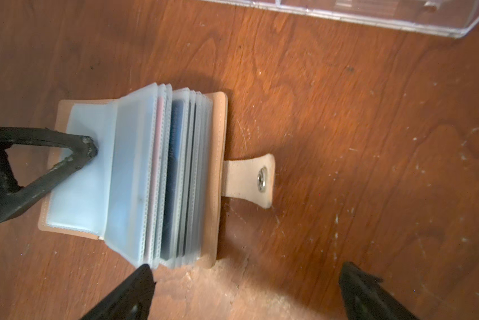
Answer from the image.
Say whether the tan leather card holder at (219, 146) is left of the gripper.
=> Yes
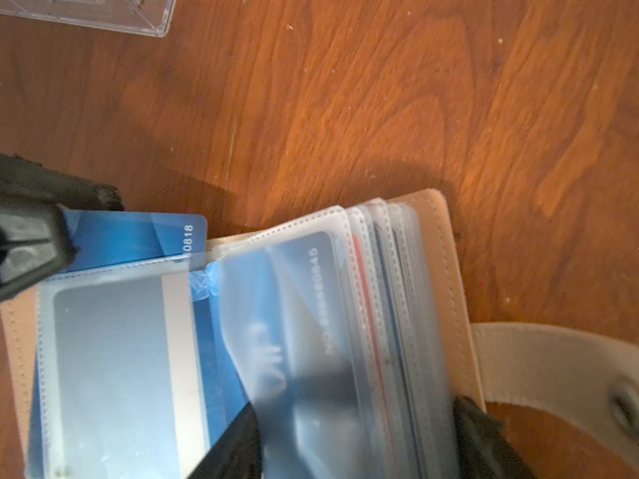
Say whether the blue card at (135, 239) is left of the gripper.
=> Yes
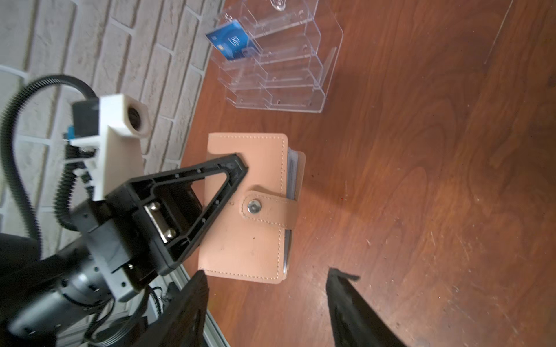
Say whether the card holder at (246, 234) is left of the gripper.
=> Yes
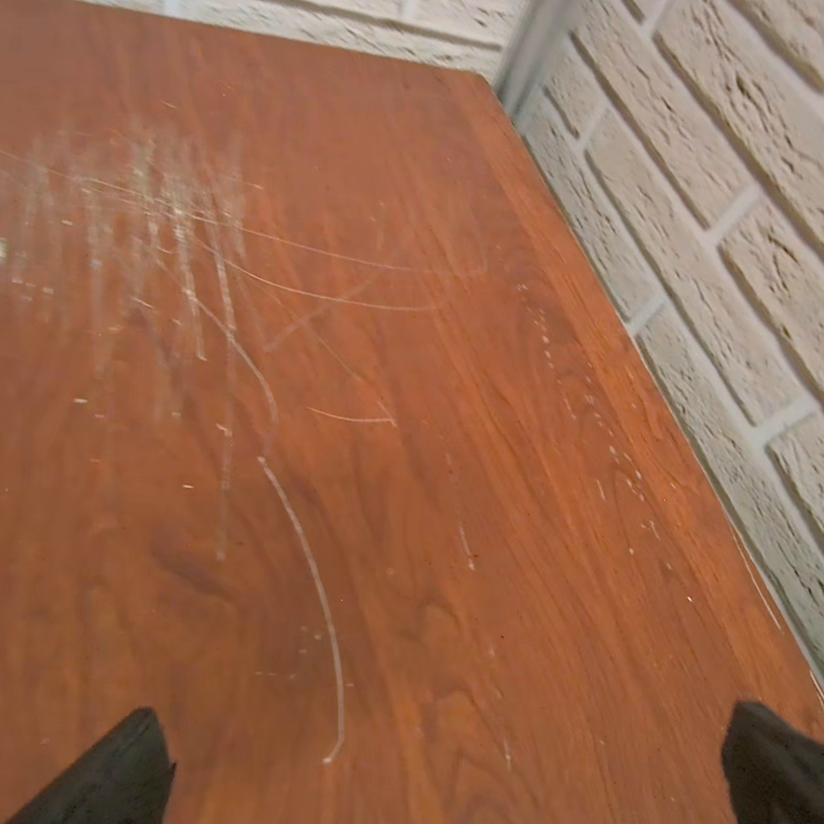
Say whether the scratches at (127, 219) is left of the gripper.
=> Yes
